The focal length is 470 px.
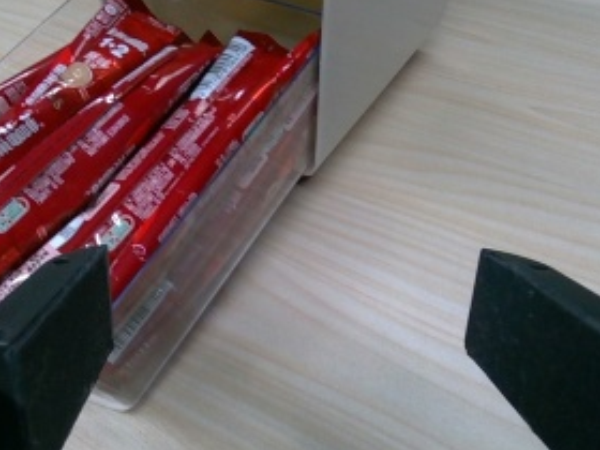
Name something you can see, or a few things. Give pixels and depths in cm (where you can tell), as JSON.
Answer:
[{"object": "sachets", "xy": [56, 183], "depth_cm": 14.6}, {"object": "clear plastic drawer", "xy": [206, 260]}]

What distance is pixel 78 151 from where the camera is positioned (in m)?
0.15

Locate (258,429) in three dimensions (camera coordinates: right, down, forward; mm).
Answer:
(-16, 76, 170)

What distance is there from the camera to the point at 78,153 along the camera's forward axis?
0.493 ft

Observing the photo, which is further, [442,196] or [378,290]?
[442,196]

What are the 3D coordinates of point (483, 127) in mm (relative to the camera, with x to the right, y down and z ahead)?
(99, -53, 269)

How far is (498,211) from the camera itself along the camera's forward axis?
0.23 m

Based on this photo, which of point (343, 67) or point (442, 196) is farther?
point (442, 196)

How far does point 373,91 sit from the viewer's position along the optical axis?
0.808ft

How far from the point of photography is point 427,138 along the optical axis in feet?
0.86

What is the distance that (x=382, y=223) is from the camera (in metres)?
0.23

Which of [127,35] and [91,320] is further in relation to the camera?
[127,35]

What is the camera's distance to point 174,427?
168 mm

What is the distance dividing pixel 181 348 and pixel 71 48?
0.450 ft

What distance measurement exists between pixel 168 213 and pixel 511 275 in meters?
0.10

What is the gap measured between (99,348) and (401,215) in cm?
17.4

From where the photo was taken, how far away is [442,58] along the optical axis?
12.08 inches

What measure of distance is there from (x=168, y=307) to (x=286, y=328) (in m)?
0.06
